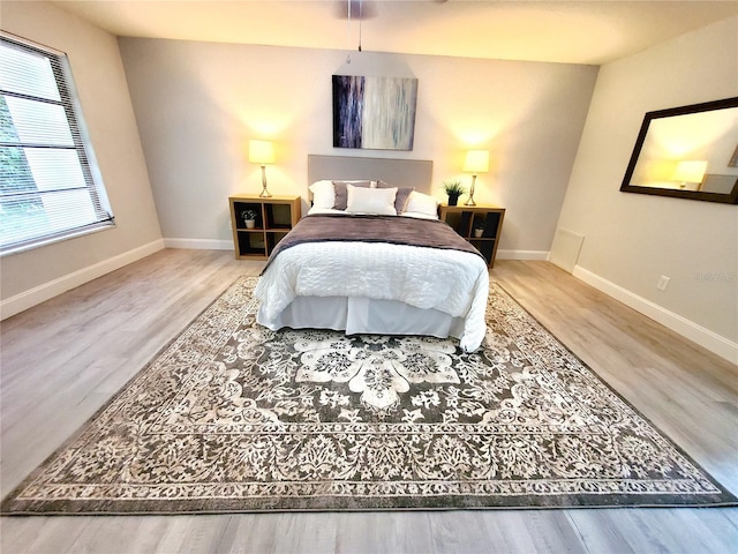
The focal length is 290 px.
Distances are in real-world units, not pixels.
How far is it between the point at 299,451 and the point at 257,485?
197mm

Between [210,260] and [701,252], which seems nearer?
[701,252]

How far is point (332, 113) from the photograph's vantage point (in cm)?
341

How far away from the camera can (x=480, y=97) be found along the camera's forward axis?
11.2 ft

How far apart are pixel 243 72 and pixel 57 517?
389cm

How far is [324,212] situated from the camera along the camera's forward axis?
9.68 ft

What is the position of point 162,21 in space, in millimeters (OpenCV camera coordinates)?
(-1922, -2372, 2670)

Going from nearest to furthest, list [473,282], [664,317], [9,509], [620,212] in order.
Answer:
[9,509]
[473,282]
[664,317]
[620,212]

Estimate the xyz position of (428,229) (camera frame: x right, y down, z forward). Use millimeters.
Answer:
(508, -410, 2461)

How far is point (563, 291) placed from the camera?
10.2 feet

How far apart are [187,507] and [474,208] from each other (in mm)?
3508

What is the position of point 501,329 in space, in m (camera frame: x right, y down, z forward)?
(1.07, 0.42, 2.32)

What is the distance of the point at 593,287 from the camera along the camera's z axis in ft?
10.6

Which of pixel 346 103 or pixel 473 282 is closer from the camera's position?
pixel 473 282

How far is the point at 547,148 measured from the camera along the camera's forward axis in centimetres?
360

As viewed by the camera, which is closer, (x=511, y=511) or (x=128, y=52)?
(x=511, y=511)

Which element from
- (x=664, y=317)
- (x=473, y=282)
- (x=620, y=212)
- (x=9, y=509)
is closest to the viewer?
(x=9, y=509)

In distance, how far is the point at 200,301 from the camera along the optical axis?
2.52m

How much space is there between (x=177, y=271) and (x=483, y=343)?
3144 millimetres

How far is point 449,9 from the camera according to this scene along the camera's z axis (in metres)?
2.26

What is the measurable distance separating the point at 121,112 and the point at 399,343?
12.8ft

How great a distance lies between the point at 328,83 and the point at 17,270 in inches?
130

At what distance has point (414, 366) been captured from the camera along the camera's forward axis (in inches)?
73.1
